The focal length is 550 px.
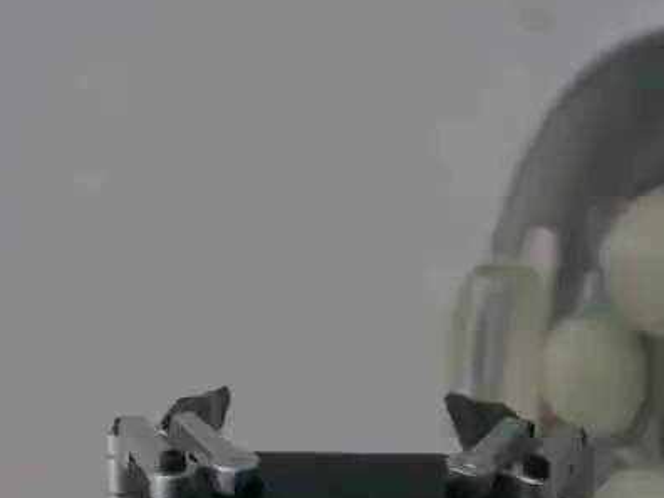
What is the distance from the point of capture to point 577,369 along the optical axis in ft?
1.148

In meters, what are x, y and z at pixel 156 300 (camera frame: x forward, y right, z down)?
(0.580, -0.187, 0.055)

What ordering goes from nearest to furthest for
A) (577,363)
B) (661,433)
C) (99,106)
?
(661,433)
(577,363)
(99,106)

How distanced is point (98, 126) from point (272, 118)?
0.182 m

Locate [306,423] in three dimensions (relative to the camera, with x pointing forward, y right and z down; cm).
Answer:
(58.4, -2.8, 18.6)

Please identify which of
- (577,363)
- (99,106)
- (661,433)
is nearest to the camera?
(661,433)

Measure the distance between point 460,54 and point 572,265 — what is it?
0.296 metres

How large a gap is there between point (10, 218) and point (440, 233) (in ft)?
1.505

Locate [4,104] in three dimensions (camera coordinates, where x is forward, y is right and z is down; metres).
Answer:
(0.566, -0.343, -0.151)

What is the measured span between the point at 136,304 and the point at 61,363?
105 mm

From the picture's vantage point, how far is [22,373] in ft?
1.889

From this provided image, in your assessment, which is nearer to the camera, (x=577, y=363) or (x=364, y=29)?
(x=577, y=363)

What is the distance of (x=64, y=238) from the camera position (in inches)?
22.77

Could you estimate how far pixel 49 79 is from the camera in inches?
22.30

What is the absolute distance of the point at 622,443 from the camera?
33.0cm

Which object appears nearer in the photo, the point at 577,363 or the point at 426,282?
the point at 577,363

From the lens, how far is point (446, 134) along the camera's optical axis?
578mm

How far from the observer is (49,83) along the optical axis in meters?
0.567

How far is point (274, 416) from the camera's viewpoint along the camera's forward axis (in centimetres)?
58.4

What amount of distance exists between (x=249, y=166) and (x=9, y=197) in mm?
260

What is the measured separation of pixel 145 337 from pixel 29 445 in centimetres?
17.1

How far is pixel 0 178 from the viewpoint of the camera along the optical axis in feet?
1.889

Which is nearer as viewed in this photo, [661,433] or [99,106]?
[661,433]
